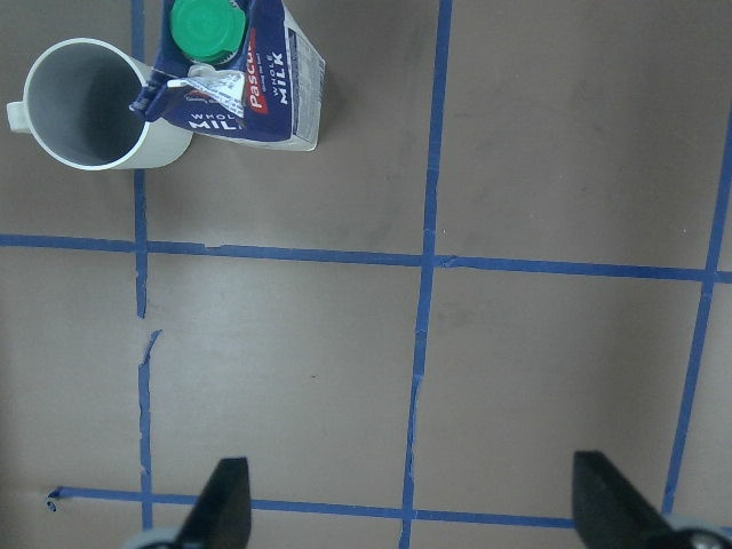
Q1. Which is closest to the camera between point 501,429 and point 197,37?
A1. Point 197,37.

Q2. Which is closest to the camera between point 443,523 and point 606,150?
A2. Point 606,150.

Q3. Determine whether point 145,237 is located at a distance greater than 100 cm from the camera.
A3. No.

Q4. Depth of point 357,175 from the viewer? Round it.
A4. About 44 cm.

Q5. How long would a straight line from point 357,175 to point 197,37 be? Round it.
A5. About 21 cm.

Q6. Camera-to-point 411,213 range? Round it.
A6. About 44 cm.

